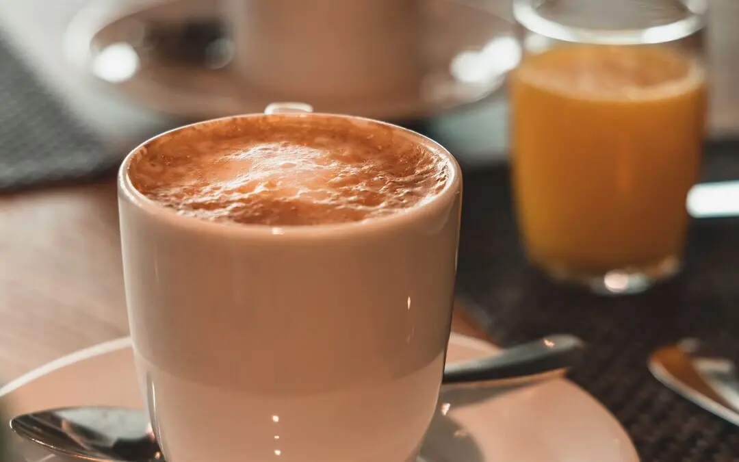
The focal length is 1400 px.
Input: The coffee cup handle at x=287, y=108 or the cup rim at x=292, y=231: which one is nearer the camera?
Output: cup rim
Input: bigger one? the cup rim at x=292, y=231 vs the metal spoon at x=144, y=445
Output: metal spoon
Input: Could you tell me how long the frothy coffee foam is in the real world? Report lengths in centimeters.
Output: 7.6
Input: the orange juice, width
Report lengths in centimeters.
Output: 6.4
